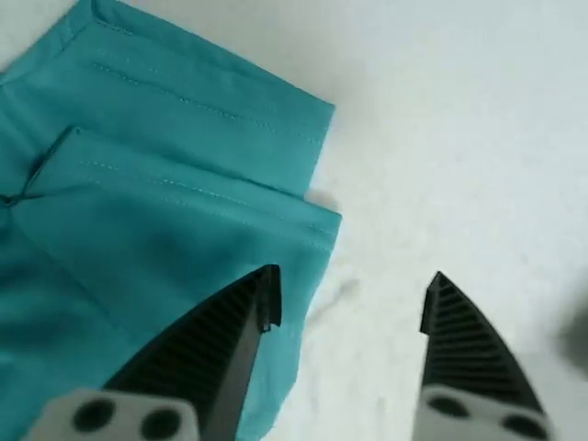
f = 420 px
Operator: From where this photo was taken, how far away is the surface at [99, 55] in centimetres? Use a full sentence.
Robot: Along the camera's viewing axis, the surface at [99, 55] is 18.8 centimeters out.
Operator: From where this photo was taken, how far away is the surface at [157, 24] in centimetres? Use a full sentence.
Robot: Along the camera's viewing axis, the surface at [157, 24] is 18.4 centimeters out.
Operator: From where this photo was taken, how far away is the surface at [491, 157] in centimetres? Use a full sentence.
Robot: Along the camera's viewing axis, the surface at [491, 157] is 19.2 centimeters out.
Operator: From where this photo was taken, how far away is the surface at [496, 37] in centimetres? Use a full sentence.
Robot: Along the camera's viewing axis, the surface at [496, 37] is 18.2 centimeters out.
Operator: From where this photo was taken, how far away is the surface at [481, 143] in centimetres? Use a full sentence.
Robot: Along the camera's viewing axis, the surface at [481, 143] is 19.1 centimeters out.
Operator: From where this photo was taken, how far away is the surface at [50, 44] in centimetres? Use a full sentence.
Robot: Along the camera's viewing axis, the surface at [50, 44] is 18.4 centimeters out.
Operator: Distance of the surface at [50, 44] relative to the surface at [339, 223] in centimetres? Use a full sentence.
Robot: The Euclidean distance from the surface at [339, 223] to the surface at [50, 44] measures 15.2 centimeters.
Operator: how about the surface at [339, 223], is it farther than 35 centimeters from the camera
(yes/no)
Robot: no
